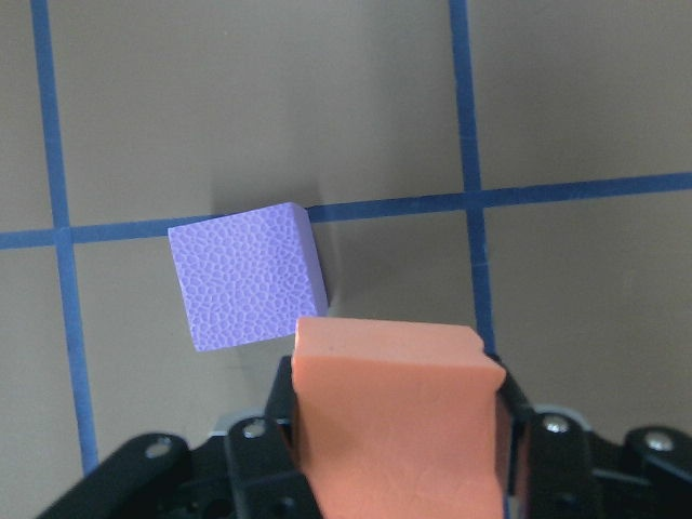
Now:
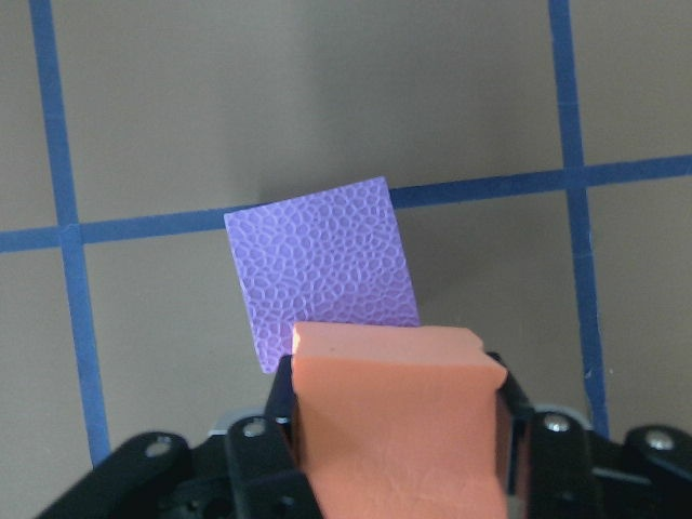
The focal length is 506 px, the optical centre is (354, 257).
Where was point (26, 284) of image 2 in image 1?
[28, 275]
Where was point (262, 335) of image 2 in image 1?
[196, 322]
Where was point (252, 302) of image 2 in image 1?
[188, 296]
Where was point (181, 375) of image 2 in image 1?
[148, 351]
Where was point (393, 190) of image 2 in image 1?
[318, 207]
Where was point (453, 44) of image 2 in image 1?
[374, 88]
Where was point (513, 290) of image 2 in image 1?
[419, 291]
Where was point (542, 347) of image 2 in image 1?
hidden
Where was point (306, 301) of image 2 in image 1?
[230, 296]
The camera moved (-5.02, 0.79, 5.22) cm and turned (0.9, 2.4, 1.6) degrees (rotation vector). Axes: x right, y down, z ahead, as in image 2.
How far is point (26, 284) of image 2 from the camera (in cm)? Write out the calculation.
Match in image 1: (28, 275)
Lens distortion: small
With the camera's turn undone = (28, 275) rotated by (-0.9, -2.4, -1.6) degrees = (-2, 293)
Disparity in x = -2 - 26 = -28 px
Pixels from centre = -2 - 354 = -356 px
Depth = (focal length * move right - pixels from centre * move ahead) / disparity = (506 * (-5.02) - (-356) * 5.22) / (-28) = (-2540.12 - (-1858.32)) / (-28) = -681.8 / (-28) = 24.3 cm
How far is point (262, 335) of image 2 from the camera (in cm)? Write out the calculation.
Match in image 1: (196, 322)
Lens distortion: small
With the camera's turn undone = (196, 322) rotated by (-0.9, -2.4, -1.6) degrees = (174, 336)
Disparity in x = 174 - 262 = -88 px
Pixels from centre = 174 - 354 = -180 px
Depth = (focal length * move right - pixels from centre * move ahead) / disparity = (506 * (-5.02) - (-180) * 5.22) / (-88) = (-2540.12 - (-939.6)) / (-88) = -1600.52 / (-88) = 18.2 cm
